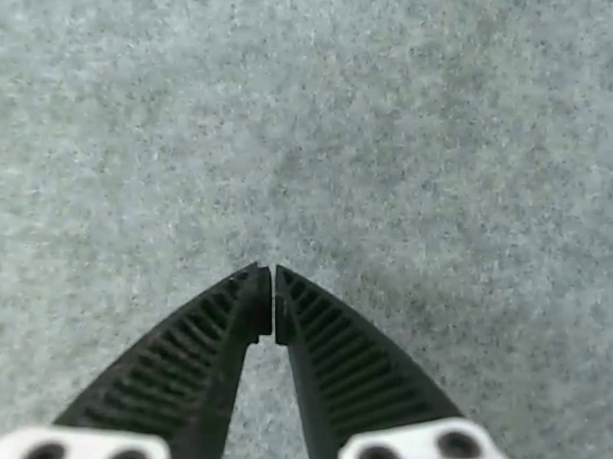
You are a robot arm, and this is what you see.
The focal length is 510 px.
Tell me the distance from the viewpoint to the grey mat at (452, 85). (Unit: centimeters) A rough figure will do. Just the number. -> 15
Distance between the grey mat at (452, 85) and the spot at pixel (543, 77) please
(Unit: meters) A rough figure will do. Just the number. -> 0.03
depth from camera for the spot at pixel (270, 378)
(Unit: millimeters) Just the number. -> 148
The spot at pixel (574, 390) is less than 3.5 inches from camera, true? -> No
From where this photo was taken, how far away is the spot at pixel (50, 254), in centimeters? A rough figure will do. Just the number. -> 15
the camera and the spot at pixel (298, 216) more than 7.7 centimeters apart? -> Yes
